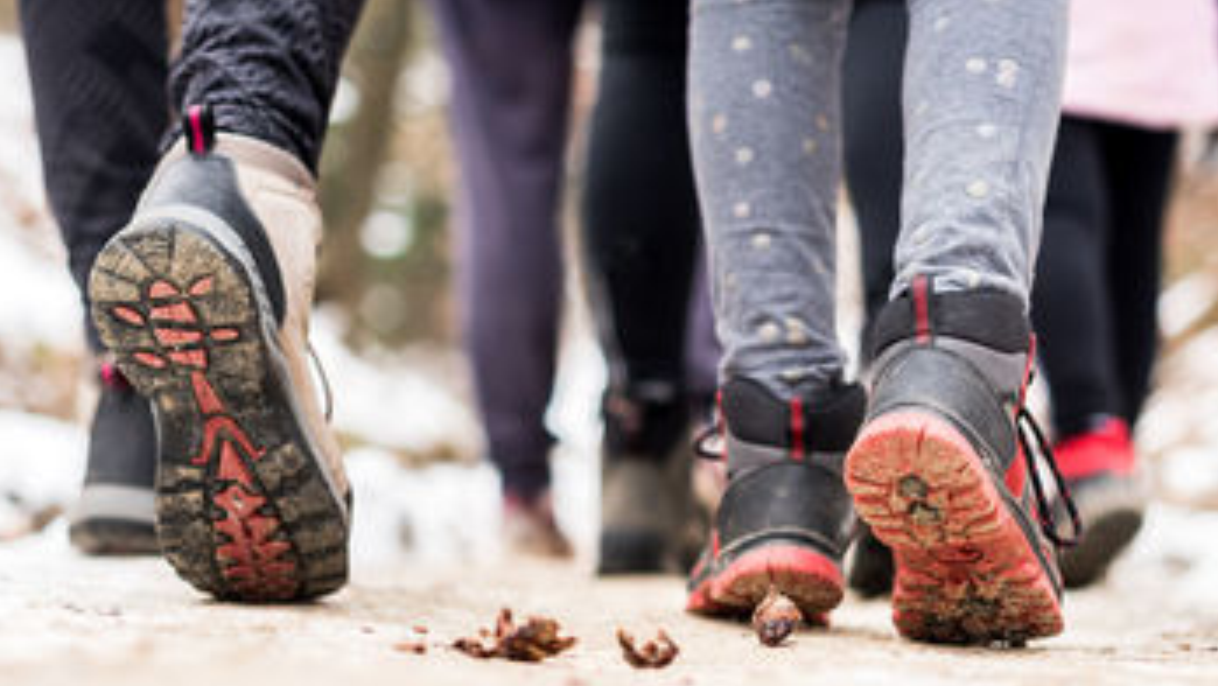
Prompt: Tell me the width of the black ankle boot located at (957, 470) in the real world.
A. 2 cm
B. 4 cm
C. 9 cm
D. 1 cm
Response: C

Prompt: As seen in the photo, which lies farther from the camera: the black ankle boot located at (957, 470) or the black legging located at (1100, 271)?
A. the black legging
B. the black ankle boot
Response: A

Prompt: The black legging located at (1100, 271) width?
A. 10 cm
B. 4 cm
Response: A

